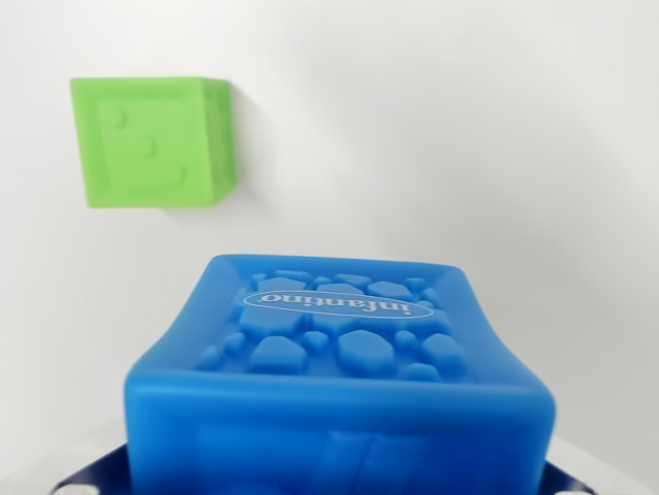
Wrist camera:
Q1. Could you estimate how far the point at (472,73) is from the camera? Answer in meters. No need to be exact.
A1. 0.26

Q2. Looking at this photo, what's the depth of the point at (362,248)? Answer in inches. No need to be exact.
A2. 11

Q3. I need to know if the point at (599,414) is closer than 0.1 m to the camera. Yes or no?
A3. No

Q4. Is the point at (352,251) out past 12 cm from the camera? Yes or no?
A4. Yes

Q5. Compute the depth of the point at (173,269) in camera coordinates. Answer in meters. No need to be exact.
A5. 0.29

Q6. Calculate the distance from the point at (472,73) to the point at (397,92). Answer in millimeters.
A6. 38

